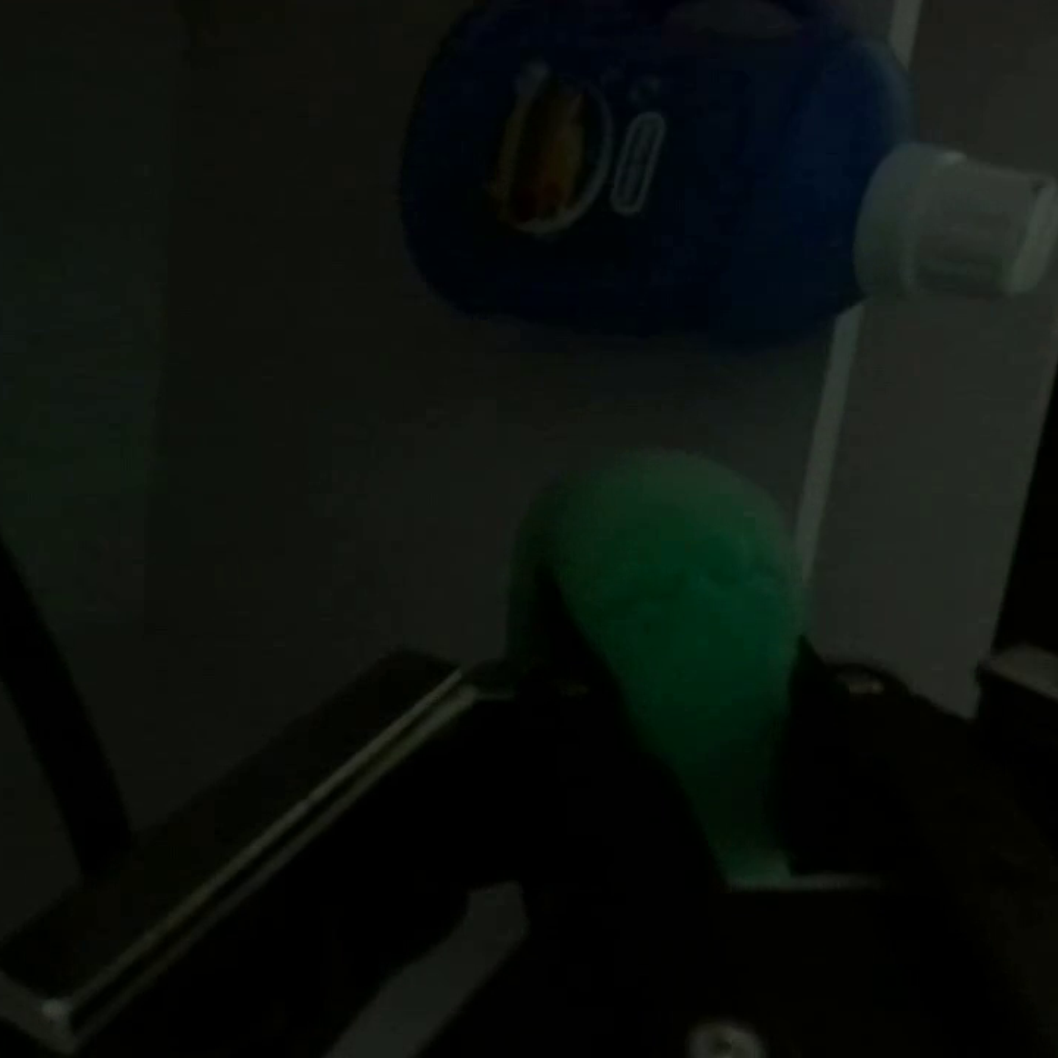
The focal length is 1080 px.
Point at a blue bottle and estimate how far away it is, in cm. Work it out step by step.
Location: (660, 185)
Endpoints: (401, 171), (1011, 171)
Apparent size = 1011 - 401 = 610 px
Actual size ~ 11.9 cm
Depth = focal length * actual size / apparent size = 1080 * 11.9 / 610 = 21.1 cm
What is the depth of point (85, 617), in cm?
38.0
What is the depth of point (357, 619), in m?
0.313
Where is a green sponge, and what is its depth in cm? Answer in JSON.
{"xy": [678, 565], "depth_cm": 14.0}
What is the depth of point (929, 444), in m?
0.297
